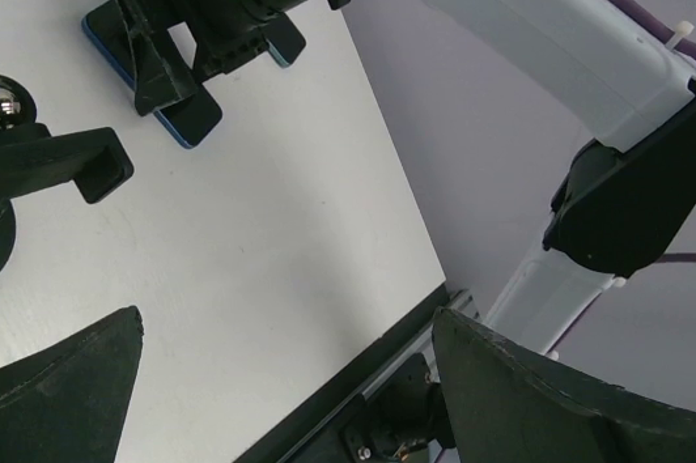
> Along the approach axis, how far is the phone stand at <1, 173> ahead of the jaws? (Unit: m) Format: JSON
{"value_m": 0.060}
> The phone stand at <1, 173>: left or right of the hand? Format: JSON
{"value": "left"}
